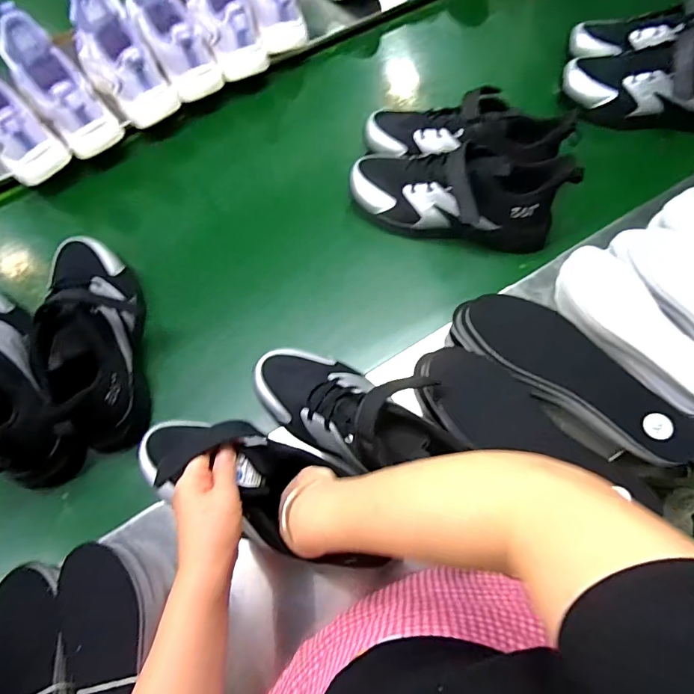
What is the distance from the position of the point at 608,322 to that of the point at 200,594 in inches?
20.00

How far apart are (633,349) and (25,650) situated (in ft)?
2.255

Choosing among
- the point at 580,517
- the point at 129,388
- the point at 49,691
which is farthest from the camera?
the point at 129,388

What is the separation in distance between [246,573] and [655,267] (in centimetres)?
61.8

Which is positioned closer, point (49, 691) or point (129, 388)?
point (49, 691)

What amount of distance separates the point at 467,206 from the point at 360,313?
0.674 ft

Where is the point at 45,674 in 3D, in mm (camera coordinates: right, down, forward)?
(-274, 297, 411)

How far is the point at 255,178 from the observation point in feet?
2.432

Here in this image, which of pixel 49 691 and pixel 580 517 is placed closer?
pixel 580 517

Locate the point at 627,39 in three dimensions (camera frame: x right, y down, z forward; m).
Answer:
(0.448, -0.492, 0.724)

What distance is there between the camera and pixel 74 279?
0.565m

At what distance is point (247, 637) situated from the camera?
0.515 metres

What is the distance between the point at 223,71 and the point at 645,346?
738mm

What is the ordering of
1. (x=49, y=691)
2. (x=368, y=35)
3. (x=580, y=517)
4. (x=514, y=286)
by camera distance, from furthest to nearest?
(x=368, y=35), (x=514, y=286), (x=49, y=691), (x=580, y=517)

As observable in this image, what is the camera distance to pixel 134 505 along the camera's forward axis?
20.78 inches

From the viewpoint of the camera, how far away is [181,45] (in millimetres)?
660

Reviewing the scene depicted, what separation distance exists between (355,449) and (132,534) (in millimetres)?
265

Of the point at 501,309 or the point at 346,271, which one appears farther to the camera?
the point at 346,271

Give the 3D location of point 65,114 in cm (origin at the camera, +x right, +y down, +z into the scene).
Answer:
(-39.9, -32.9, 64.3)

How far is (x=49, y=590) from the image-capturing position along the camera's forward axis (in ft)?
1.423

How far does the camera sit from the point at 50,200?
71.0 centimetres

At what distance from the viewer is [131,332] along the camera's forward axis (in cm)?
58.7

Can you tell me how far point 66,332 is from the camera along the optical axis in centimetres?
51.3
